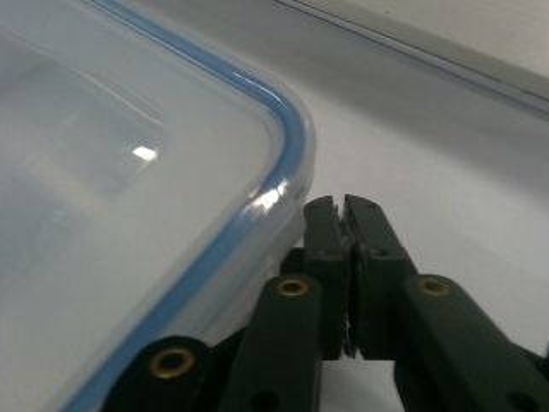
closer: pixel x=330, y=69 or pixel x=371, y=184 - Pixel x=371, y=184
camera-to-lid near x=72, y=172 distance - 17.3 cm
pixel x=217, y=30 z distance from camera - 19.7 cm
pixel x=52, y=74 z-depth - 20.5 cm
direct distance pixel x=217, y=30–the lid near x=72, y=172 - 10.0 cm
